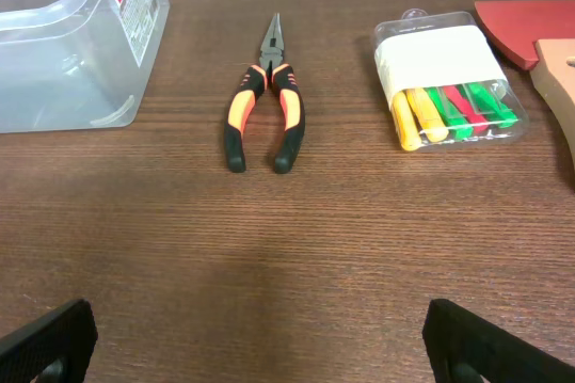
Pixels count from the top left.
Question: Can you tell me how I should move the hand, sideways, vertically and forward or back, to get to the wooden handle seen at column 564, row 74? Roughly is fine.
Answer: The fingertips will meet the wooden handle seen at column 564, row 74 after a gripper-frame move of 20 centimetres right, 5 centimetres up and 16 centimetres forward.

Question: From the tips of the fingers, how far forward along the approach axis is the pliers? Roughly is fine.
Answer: The gripper's remaining advance to be level with the pliers is 20 centimetres.

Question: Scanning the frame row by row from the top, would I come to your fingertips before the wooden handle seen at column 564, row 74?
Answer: No.

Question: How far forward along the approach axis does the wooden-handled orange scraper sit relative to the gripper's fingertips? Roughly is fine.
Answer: For the fingertips to be even with the wooden-handled orange scraper, the arm must advance 20 centimetres.

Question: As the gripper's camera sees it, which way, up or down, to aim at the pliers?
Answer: To point straight at the pliers, the robot's hand shifts in its camera picture up.

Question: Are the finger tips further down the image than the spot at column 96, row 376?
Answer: No.

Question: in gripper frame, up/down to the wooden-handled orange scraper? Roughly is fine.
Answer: The up/down offset of the wooden-handled orange scraper from the tool axis, in the tool frame, is 7 centimetres up.

